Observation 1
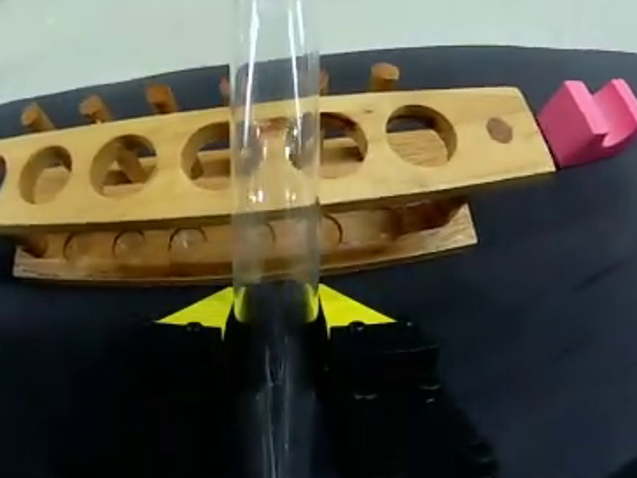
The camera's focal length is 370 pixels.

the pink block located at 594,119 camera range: 0.17 m.
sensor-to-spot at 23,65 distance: 1.17 m.
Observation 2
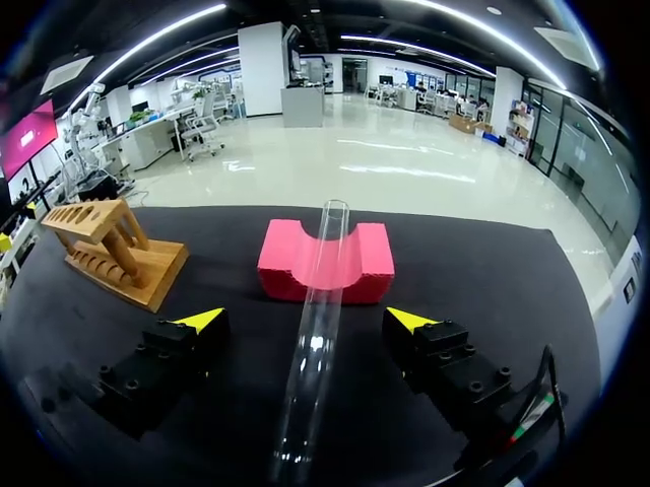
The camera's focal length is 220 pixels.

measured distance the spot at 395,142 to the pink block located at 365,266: 3.29 m.
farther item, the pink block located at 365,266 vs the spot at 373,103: The spot at 373,103.
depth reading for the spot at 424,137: 3.11 m.
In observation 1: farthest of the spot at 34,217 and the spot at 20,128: The spot at 20,128.
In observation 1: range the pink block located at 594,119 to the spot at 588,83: 0.11 m.
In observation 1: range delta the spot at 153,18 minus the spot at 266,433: 1.21 m.
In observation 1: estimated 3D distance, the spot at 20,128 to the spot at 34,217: 0.16 m.
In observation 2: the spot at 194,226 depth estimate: 0.21 m.
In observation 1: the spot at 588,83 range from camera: 0.23 m.
